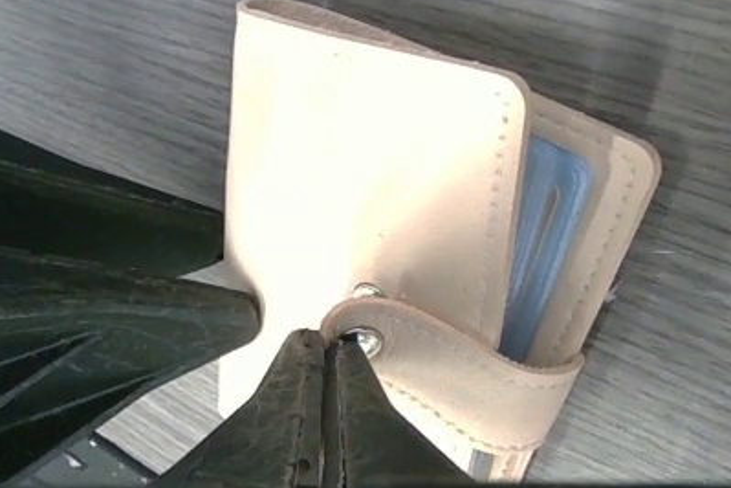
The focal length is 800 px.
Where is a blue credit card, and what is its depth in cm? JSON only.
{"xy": [556, 171], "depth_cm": 13.5}
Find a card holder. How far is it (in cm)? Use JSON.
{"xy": [387, 131], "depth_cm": 13.9}
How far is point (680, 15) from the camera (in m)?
0.12
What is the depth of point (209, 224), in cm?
18.9
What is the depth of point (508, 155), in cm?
12.7
